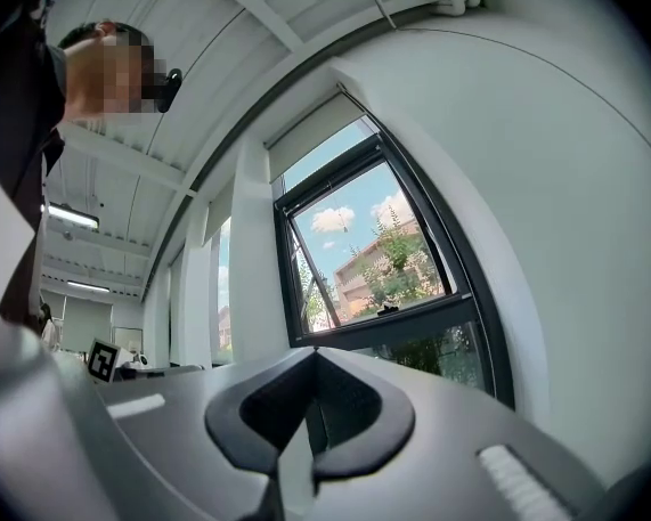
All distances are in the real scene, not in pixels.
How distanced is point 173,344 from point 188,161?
7.636ft

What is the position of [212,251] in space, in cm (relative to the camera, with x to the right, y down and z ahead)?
(-99.7, -8.7, 135.9)

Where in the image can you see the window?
[375, 262]

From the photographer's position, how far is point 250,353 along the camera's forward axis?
0.518m

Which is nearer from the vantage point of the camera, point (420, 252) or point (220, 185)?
point (420, 252)

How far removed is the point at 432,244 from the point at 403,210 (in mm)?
214

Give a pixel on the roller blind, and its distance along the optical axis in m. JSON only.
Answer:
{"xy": [315, 130], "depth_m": 0.929}

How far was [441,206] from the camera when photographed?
0.492 metres

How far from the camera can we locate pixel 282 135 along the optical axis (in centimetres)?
109.6

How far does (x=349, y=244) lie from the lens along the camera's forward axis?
0.915 m

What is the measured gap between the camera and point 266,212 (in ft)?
2.961

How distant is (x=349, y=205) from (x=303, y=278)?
1.549 feet

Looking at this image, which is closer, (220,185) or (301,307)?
(301,307)

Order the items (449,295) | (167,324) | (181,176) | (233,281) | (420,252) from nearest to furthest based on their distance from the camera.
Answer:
(449,295) < (233,281) < (420,252) < (181,176) < (167,324)

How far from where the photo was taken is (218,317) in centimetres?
124.7

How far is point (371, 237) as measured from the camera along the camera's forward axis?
2.827ft

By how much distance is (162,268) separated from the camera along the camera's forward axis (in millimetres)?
2143

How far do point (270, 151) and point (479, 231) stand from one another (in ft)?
4.418

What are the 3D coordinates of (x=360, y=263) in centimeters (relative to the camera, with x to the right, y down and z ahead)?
(18.5, 1.7, 89.3)
